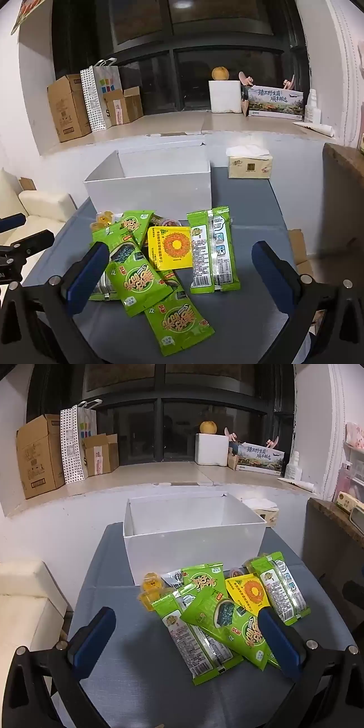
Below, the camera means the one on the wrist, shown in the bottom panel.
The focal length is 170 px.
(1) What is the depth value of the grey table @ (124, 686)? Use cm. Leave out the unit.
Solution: 17.7
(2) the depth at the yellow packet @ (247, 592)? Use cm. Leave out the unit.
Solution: 28.8
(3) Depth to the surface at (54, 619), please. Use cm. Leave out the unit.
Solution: 62.2
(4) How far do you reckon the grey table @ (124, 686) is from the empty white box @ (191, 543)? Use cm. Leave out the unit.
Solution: 26.8
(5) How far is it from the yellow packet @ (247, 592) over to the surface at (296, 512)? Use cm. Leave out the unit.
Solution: 58.5
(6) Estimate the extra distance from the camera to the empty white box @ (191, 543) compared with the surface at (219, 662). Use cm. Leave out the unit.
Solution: 12.1
